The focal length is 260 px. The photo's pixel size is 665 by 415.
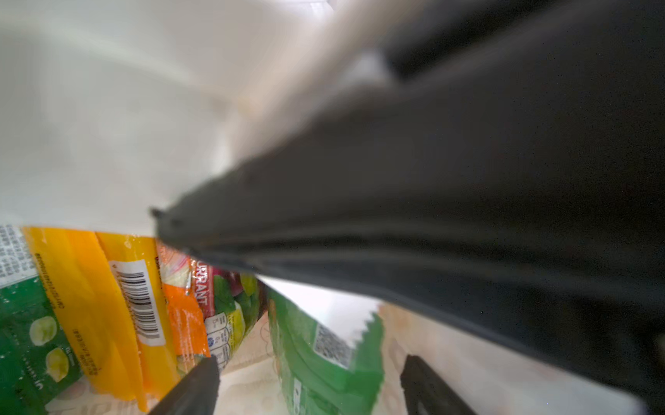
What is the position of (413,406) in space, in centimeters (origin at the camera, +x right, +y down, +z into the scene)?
(2.6, 6.1, 8.5)

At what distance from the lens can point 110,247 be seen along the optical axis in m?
0.12

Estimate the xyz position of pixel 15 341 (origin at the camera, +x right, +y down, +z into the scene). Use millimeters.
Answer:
(-174, 68, 125)

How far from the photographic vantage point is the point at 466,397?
15.7cm

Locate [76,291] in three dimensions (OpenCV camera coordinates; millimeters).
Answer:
(-140, 43, 129)

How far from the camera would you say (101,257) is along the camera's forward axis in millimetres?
124

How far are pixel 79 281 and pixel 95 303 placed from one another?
1.4 centimetres

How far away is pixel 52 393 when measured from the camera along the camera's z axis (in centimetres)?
14.0

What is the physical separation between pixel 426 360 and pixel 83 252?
0.19 meters

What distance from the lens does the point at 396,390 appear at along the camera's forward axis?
0.11 metres

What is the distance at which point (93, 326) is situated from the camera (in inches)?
5.31

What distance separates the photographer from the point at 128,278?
0.409 feet

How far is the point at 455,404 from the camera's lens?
0.07m

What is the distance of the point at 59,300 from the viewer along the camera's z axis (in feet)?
0.43
